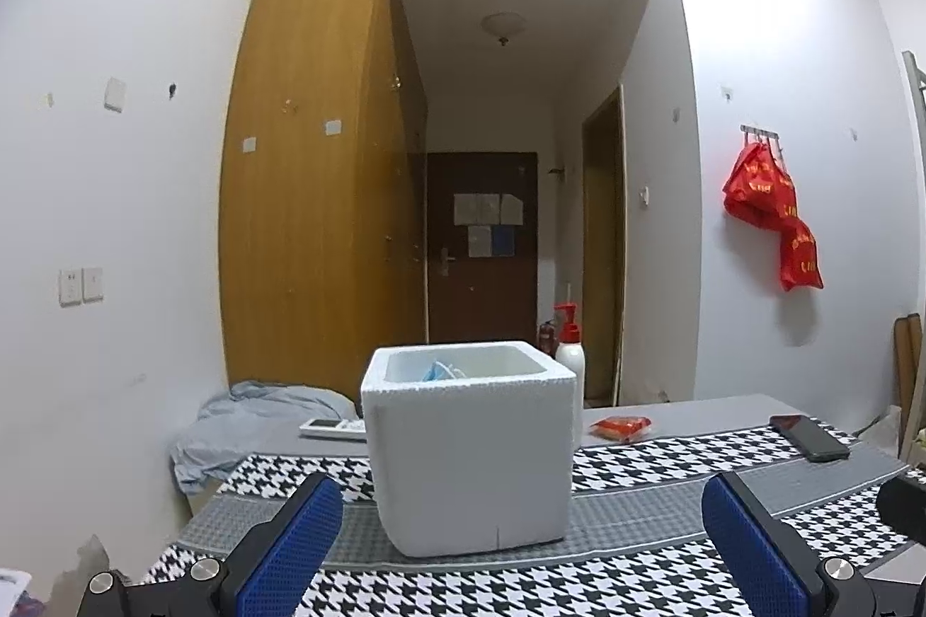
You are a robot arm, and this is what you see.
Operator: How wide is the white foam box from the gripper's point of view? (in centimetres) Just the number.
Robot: 16.9
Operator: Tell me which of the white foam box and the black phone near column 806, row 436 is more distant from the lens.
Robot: black phone
